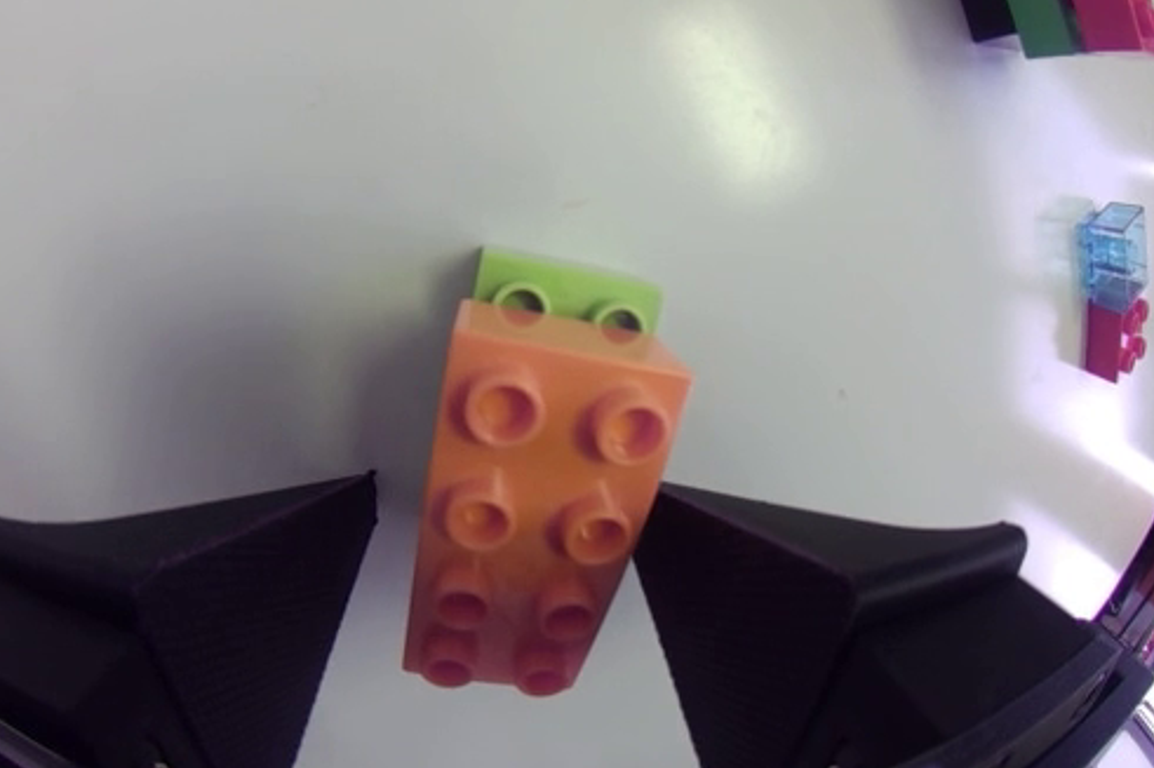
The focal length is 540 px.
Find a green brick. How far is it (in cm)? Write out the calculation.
Pixel: (569, 287)
Edges: (475, 272), (659, 308)
Apparent size = √((659 − 475)² + (308 − 272)²) = 187 px
Actual size ≈ 3.8 cm
Depth = focal length × actual size / apparent size = 540 × 3.8 / 187 = 11.0 cm
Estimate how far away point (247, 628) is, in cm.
6.2
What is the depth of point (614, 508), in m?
0.083
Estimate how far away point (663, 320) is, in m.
0.106
